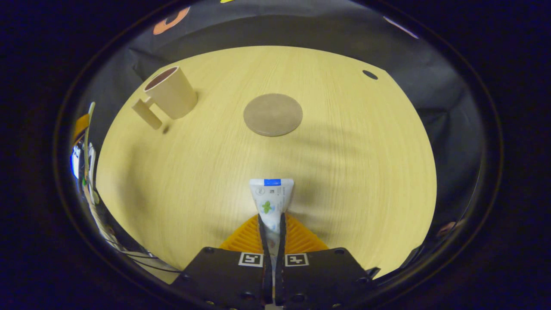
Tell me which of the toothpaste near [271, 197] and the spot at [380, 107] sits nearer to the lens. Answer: toothpaste near [271, 197]
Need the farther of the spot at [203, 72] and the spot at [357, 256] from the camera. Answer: spot at [203, 72]
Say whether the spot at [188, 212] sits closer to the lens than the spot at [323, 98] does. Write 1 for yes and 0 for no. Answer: 1
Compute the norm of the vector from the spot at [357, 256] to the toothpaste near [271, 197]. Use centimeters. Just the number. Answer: 14.6
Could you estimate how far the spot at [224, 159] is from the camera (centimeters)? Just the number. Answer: 17.0
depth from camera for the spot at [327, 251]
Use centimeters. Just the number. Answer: 7.1
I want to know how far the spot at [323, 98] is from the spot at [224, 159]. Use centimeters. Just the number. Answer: 18.7
